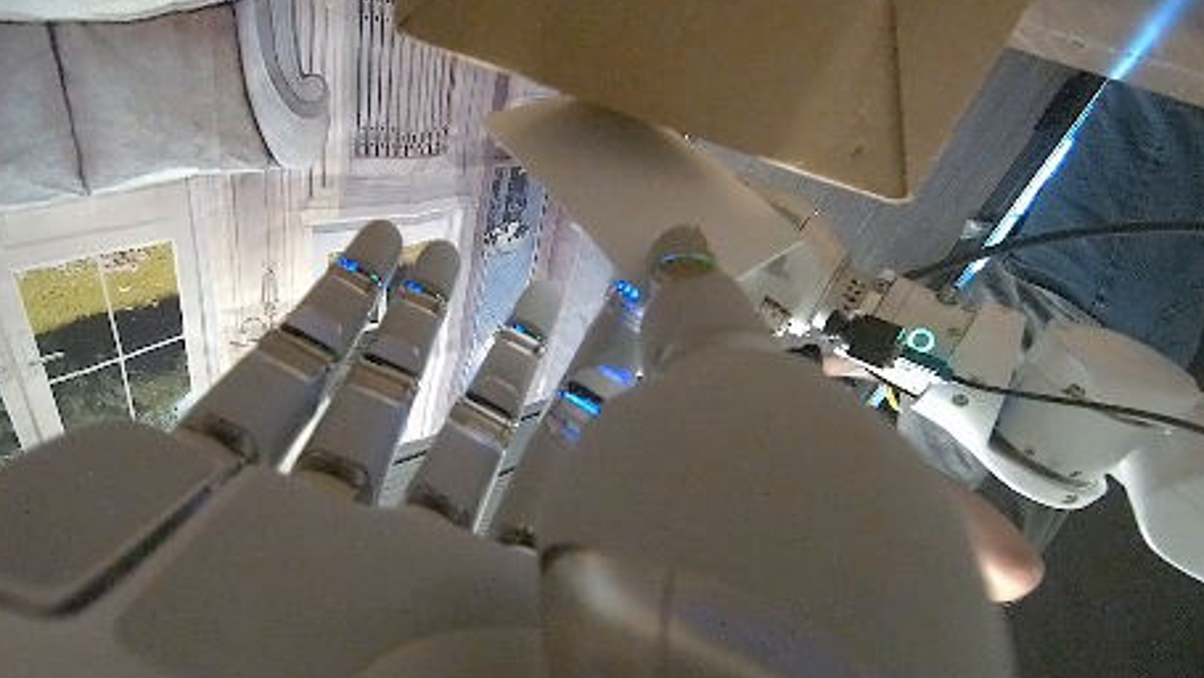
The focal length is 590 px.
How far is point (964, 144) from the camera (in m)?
1.640
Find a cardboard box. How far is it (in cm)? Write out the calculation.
Location: (771, 11)
Edges: (419, 39), (1004, 39)
Span in the image = 1004 - 419 = 585 px
Actual span ≈ 14.4 cm
Depth = focal length · actual span / span in the image = 590 · 14.4 / 585 = 14.5 cm
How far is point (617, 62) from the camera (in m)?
0.147
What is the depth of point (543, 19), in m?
0.143
